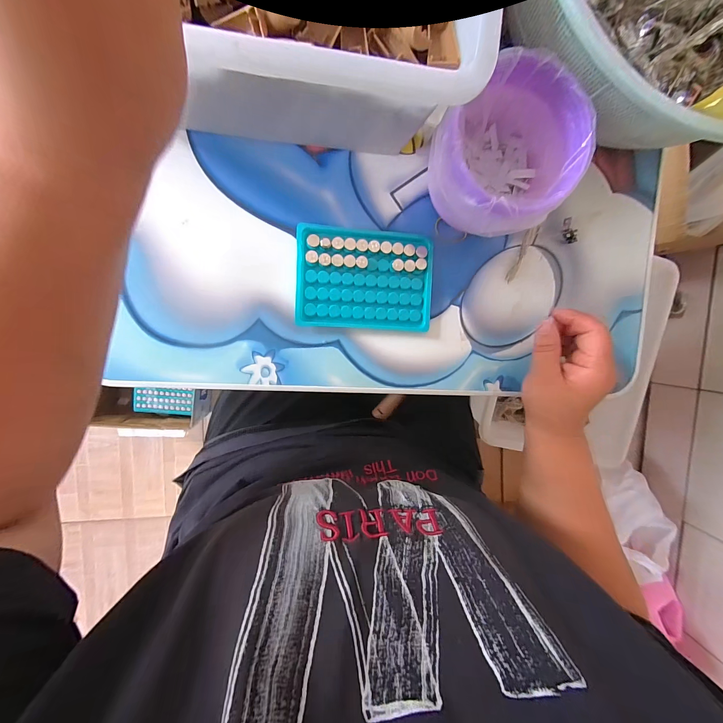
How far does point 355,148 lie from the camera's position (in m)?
0.288

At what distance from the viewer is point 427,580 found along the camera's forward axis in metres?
0.182

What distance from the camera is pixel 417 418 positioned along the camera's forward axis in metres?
0.368

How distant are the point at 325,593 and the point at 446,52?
356 mm

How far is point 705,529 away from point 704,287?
66.1cm

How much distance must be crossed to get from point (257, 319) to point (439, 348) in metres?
0.184

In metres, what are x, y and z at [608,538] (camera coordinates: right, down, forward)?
(0.226, 0.162, 0.279)

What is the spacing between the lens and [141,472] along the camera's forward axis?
794 millimetres

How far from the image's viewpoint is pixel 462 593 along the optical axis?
0.586 ft

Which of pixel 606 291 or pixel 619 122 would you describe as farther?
pixel 606 291

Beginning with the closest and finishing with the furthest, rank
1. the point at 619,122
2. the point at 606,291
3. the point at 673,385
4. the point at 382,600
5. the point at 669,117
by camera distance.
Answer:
the point at 382,600, the point at 669,117, the point at 619,122, the point at 606,291, the point at 673,385

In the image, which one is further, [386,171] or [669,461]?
[669,461]

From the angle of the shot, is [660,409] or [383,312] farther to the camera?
[660,409]

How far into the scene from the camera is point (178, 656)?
139mm

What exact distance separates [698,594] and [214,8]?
151.4 centimetres

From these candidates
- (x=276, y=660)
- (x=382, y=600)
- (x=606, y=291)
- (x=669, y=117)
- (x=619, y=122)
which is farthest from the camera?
(x=606, y=291)

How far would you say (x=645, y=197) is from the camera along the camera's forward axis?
1.107ft

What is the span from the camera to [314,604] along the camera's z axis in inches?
6.48

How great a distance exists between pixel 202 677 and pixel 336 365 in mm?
222

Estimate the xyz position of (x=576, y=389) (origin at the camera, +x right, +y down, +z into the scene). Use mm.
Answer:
(186, 25, 265)

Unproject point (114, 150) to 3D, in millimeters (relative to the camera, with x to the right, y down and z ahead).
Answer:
(-89, -76, 110)

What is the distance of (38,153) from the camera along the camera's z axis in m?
0.101

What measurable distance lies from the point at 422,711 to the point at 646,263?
45.1cm
